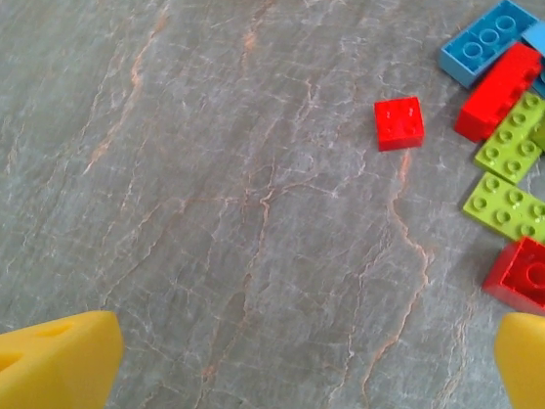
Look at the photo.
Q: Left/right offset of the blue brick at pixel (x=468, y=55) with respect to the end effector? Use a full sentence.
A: The lateral shift required before the jaws line up with the blue brick at pixel (x=468, y=55) is 118 millimeters to the right.
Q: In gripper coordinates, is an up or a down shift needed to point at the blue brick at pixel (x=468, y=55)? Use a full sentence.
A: To aim directly at the blue brick at pixel (x=468, y=55), the end effector must shift, in its own frame, up.
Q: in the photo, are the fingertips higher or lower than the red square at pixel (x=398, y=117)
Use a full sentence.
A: The fingertips are lower in the photo.
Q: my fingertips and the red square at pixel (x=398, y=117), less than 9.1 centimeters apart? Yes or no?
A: no
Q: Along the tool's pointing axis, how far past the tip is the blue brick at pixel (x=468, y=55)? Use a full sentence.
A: The along-axis distance from the fingertips to the blue brick at pixel (x=468, y=55) works out to 229 millimeters.
